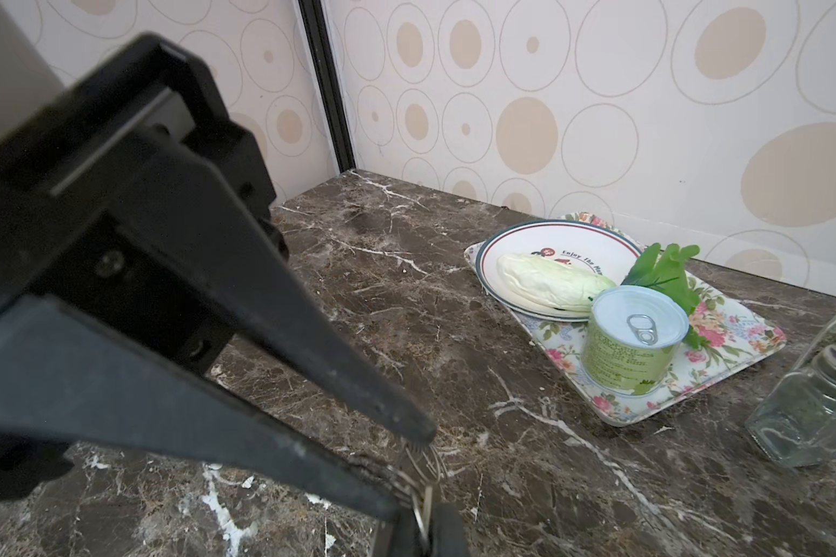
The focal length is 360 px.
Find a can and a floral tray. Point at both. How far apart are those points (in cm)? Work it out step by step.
Can: at (638, 325), depth ~ 30.8 cm
Floral tray: at (743, 339), depth ~ 36.4 cm
Difference across the image ~ 13.9 cm
Depth difference = 36.4 - 30.8 = 5.6 cm
Total distance = sqrt(difference across the image**2 + depth difference**2) = sqrt(13.9**2 + 5.6**2) = 15.0 cm
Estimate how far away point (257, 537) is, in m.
0.28
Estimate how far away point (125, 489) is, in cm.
31.7
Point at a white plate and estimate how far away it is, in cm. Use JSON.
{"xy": [588, 246], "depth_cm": 47.9}
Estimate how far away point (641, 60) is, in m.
0.43
